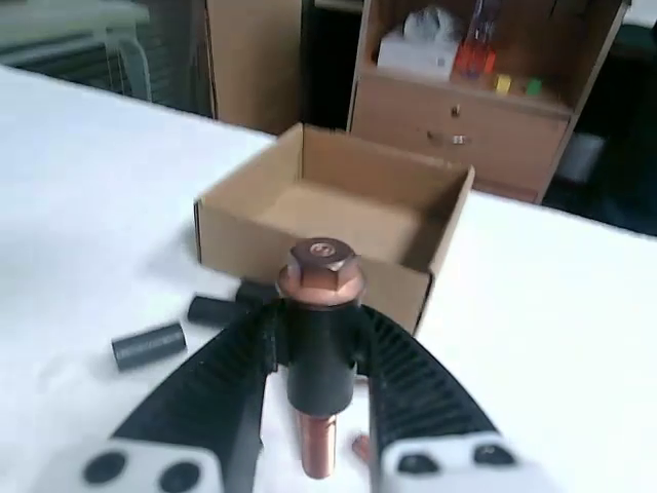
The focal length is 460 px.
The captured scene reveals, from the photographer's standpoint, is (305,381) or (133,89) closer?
(305,381)

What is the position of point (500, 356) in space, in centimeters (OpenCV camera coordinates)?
(9.3, 6.3, 26.6)

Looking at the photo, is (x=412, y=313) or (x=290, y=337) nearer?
(x=290, y=337)

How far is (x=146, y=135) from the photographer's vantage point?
1.414ft

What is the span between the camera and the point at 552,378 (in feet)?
0.842

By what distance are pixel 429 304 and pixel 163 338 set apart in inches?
6.27

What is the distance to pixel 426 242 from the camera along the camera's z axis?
0.377 metres

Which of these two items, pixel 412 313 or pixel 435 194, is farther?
pixel 435 194

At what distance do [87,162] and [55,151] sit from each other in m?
0.034

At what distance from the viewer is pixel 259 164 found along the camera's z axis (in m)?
0.367

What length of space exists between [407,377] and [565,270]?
0.928 feet

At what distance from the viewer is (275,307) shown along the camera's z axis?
0.127 metres

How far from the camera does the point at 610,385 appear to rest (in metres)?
0.258

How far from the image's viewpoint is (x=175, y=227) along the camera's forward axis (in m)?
0.326

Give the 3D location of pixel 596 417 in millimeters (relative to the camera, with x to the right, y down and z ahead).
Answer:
(134, 88, 240)

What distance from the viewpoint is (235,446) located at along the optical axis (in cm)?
8.1

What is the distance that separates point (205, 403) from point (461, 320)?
22.0cm
